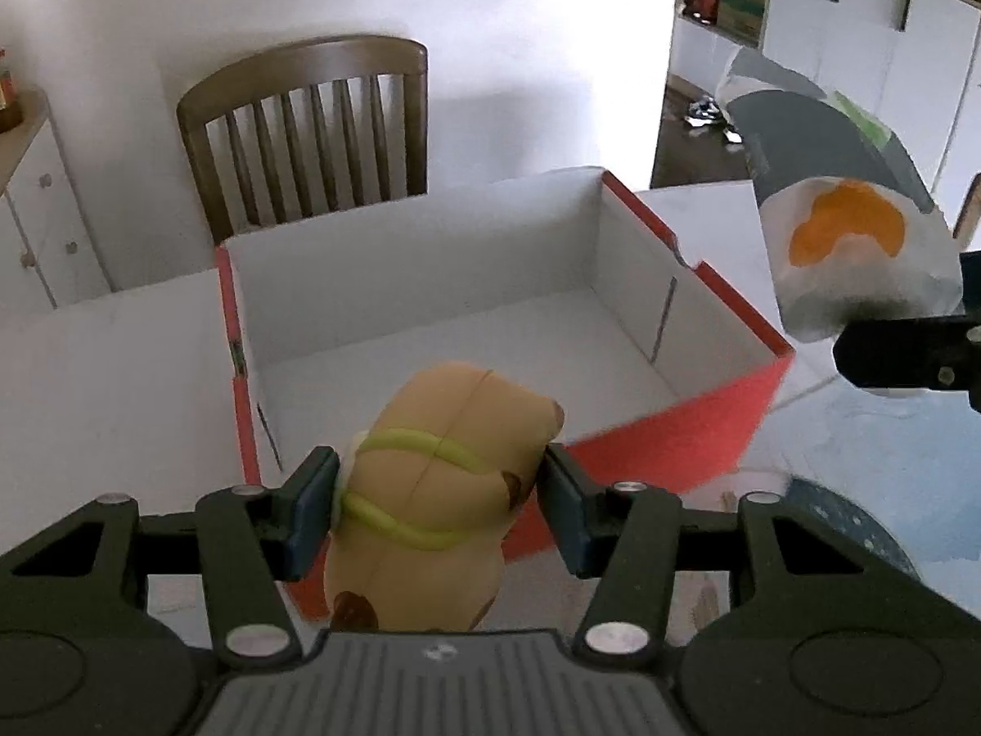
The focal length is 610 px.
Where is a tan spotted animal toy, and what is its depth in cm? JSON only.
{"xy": [433, 489], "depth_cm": 10.8}
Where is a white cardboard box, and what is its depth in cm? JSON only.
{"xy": [555, 282], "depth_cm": 48.1}
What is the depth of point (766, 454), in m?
0.365
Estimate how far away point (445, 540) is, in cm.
10.6
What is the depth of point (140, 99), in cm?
96.0
